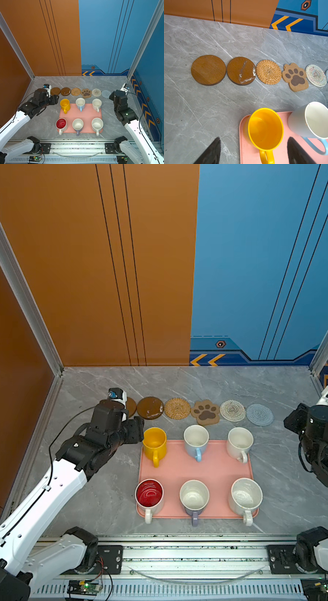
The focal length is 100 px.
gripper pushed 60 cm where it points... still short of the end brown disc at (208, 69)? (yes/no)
no
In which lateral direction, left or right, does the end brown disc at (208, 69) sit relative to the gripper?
left
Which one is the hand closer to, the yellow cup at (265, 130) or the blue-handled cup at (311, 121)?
the yellow cup
